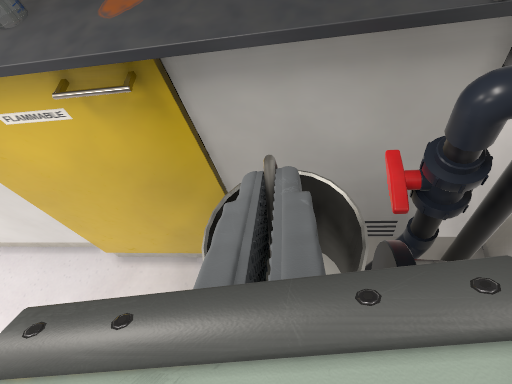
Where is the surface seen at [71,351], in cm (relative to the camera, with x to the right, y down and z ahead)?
(-3.6, 3.1, 6.7)

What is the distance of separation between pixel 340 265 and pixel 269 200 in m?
0.133

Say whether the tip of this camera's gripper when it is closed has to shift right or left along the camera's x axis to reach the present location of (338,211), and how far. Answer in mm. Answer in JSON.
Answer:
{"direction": "right", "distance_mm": 42}

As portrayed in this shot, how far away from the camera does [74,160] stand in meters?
0.763

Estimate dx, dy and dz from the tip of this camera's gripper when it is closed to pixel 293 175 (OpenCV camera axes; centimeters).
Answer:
(0.8, -0.7, -2.0)

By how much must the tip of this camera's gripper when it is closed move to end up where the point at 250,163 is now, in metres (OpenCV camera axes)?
(-0.021, -0.060, 0.552)

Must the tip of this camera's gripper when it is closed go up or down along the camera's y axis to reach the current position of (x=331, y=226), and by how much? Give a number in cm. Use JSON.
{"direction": "down", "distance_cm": 2.5}

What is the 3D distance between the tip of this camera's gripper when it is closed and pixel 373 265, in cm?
23.8

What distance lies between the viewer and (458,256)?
0.512 metres

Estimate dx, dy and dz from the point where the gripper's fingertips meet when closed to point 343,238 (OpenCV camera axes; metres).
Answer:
(0.049, 0.032, 0.047)

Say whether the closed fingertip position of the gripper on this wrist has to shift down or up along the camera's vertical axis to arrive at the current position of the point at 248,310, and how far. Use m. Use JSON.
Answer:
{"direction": "down", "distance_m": 0.025}

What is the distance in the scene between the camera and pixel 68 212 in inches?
39.57

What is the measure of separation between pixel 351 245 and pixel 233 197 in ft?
0.263

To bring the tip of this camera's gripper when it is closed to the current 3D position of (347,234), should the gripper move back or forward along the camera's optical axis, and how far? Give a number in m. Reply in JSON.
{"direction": "forward", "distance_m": 0.035}

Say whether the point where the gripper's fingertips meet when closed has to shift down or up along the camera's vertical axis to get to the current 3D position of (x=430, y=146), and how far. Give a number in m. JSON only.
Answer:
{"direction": "up", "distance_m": 0.045}

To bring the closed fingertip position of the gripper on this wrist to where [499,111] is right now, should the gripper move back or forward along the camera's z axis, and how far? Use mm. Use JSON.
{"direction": "forward", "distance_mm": 71}

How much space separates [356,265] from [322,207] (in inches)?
1.74

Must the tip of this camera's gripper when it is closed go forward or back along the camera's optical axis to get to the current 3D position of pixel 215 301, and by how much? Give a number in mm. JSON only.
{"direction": "back", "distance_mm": 113}

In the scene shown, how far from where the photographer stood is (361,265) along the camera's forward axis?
0.174 metres

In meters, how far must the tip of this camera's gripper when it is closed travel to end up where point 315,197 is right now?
0.048
